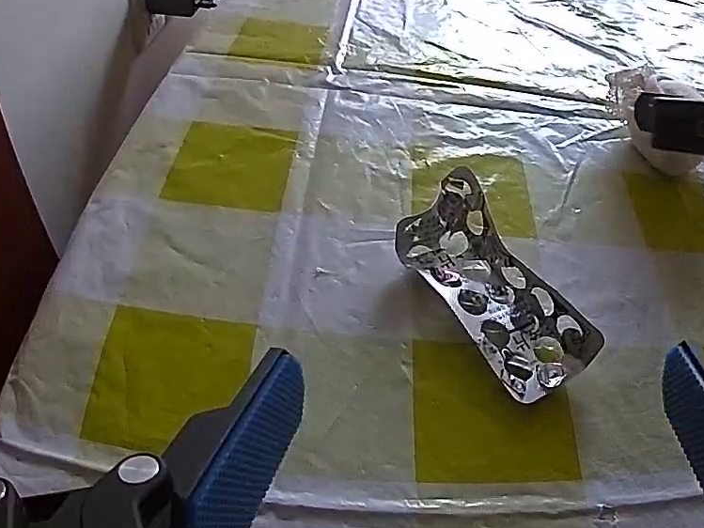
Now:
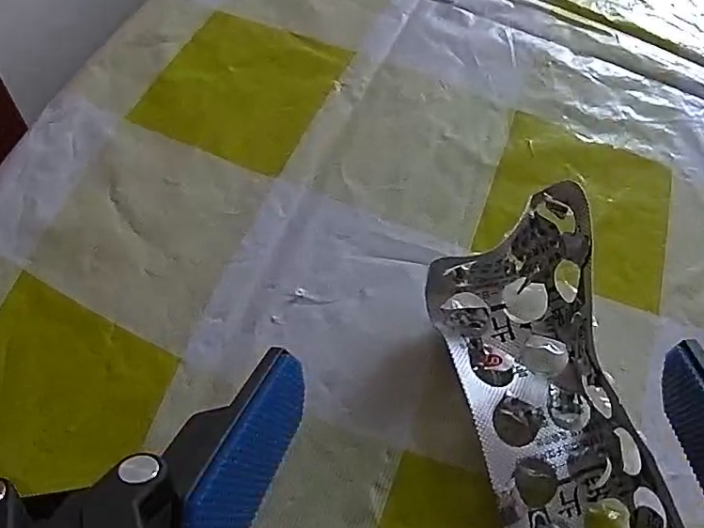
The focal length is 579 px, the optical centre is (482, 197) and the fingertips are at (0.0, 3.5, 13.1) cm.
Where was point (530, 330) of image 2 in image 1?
[462, 258]
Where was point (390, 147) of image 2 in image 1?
[342, 182]
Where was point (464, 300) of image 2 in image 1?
[418, 250]
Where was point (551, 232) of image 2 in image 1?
[457, 199]
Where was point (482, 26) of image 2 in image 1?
[373, 100]
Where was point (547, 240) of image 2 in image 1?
[456, 205]
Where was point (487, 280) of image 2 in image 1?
[429, 234]
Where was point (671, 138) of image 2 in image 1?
[516, 141]
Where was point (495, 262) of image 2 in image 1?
[431, 219]
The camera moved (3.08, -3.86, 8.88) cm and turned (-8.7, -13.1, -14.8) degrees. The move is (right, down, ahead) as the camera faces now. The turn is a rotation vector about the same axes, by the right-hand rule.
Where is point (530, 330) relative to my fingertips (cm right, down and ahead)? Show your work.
Same point in image 1: (462, 258)
Lens distortion: small
Without the rotation = (462, 258) rotated by (8.7, 13.1, 14.8) degrees = (591, 181)
Disparity in y = 181 - 330 = -149 px
Pixels from centre = 181 - 197 = -16 px
Depth = (focal length * move down - pixels from centre * move ahead) / disparity = (579 * (-3.86) - (-16) * 8.88) / (-149) = (-2234.94 - (-142.08)) / (-149) = -2092.86 / (-149) = 14.0 cm
Right of the camera = (x - centre x) * depth / focal length = (530 - 482) * 14.0 / 579 = 1.2 cm
Down from the camera = (y - centre y) * depth / focal length = (330 - 197) * 14.0 / 579 = 3.2 cm
Offset = (right, down, depth) - fingertips = (1.2, 3.2, 14.0) - (0.0, 3.5, 13.1) = (1.2, -0.3, 0.9) cm
Between the fingers? maybe
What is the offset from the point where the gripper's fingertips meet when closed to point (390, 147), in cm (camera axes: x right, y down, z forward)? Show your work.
Same point in image 1: (342, 182)
Lens distortion: small
Without the rotation = (342, 182) rotated by (8.7, 13.1, 14.8) degrees = (494, 77)
Disparity in x = 494 - 390 = 104 px
Pixels from centre = 494 - 482 = 12 px
Depth = (focal length * move right - pixels from centre * move ahead) / disparity = (579 * 3.08 - 12 * 8.88) / 104 = (1783.32 - 106.56) / 104 = 1676.76 / 104 = 16.1 cm
Right of the camera = (x - centre x) * depth / focal length = (390 - 482) * 16.1 / 579 = -2.6 cm
Down from the camera = (y - centre y) * depth / focal length = (147 - 197) * 16.1 / 579 = -1.4 cm
Offset = (right, down, depth) - fingertips = (-2.6, -1.4, 16.1) - (0.0, 3.5, 13.1) = (-2.6, -4.9, 3.0) cm
Between the fingers? no
